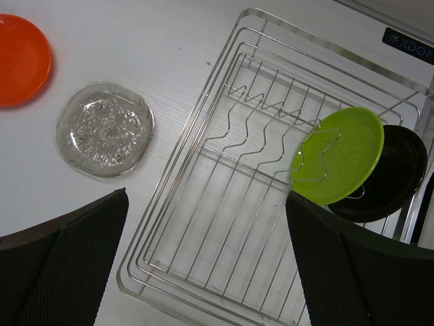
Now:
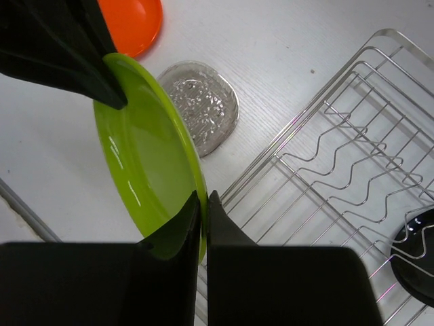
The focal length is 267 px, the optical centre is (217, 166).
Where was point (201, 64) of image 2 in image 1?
[104, 84]
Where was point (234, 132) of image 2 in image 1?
[155, 136]
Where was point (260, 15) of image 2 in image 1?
[146, 27]
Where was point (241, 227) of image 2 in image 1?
[189, 221]
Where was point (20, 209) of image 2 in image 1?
out of view
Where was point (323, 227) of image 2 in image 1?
[263, 194]
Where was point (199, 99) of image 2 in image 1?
[112, 116]
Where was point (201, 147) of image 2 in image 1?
[128, 159]
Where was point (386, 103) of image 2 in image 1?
[276, 72]
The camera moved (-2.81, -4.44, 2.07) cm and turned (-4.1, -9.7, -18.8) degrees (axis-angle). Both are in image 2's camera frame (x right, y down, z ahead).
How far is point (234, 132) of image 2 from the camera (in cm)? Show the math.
Same point in image 1: (155, 136)
Lens distortion: small
With the camera's turn undone = (155, 136) rotated by (4.1, 9.7, 18.8) degrees = (216, 107)
Parallax in y = 107 - 132 = -25 px
Pixels from centre = 107 - 166 = -59 px
Depth = (focal length * move down - pixels from centre * move ahead) / parallax = (267 * (-4.44) - (-59) * 2.07) / (-25) = (-1185.48 - (-122.13)) / (-25) = -1063.35 / (-25) = 42.5 cm
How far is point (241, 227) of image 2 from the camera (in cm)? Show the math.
Same point in image 1: (189, 221)
Lens distortion: small
With the camera's turn undone = (189, 221) rotated by (4.1, 9.7, 18.8) degrees = (221, 197)
Parallax in y = 197 - 227 = -30 px
Pixels from centre = 197 - 166 = 31 px
Depth = (focal length * move down - pixels from centre * move ahead) / parallax = (267 * (-4.44) - 31 * 2.07) / (-30) = (-1185.48 - 64.17) / (-30) = -1249.65 / (-30) = 41.7 cm
